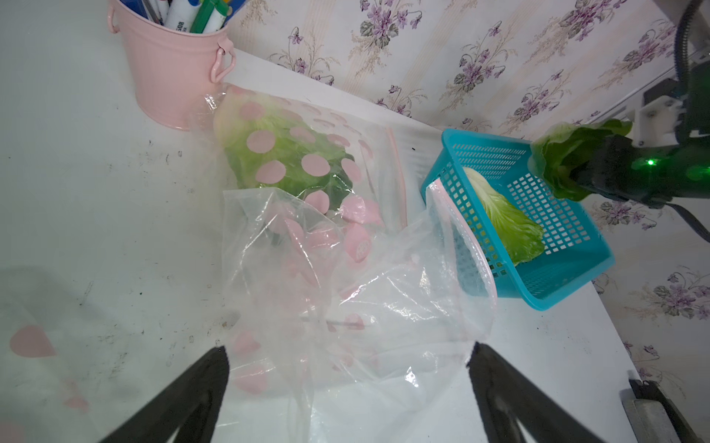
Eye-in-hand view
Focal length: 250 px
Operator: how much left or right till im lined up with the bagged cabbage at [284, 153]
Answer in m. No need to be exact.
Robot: left: 0.06 metres
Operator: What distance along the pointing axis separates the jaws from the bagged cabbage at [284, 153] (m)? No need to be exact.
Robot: approx. 0.16 metres
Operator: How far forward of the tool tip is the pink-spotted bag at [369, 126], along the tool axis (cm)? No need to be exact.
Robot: approx. 43 centimetres
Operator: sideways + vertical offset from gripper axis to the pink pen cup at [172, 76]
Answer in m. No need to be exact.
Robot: left: 0.18 metres, then up: 0.09 metres
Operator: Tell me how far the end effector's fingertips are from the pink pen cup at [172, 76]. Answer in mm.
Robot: approx. 294 millimetres
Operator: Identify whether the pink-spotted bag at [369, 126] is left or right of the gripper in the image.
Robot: right
